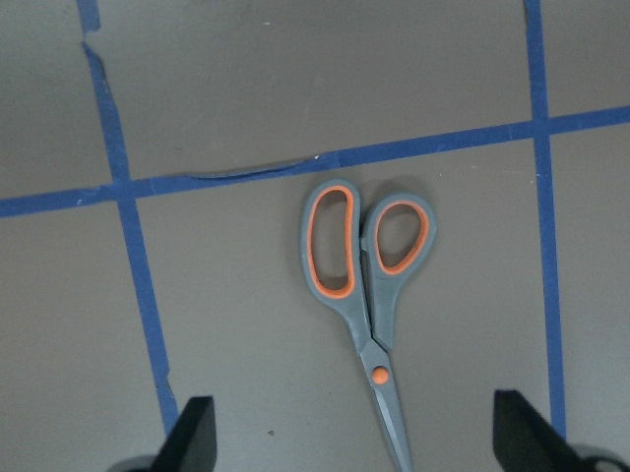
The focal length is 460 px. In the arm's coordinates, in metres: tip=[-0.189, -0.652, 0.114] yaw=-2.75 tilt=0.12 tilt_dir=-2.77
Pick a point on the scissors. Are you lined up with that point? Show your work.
Scissors: pixel (368, 315)
Where the gripper would land: (316, 315)
Gap right in the image: about 0.030 m
Gap up in the image: about -0.001 m
Image right, in the arm's axes = (cos(yaw), sin(yaw)) = (cos(-2.75), sin(-2.75)) = (-0.924, -0.382)
Image up, in the arm's axes = (-sin(yaw), cos(yaw)) = (0.382, -0.924)
Move = gap right * image right + gap up * image up = 0.030 * (-0.924, -0.382) + (-0.001) * (0.382, -0.924) = (-0.028, -0.011) m
New position = tip + move = (-0.189, -0.652) + (-0.028, -0.011) = (-0.217, -0.663) m
Length of the move = sqrt((-0.028)^2 + (-0.011)^2) = 0.030 m
Lined up (within 0.02 m)? 0.030 >= 0.02, so no
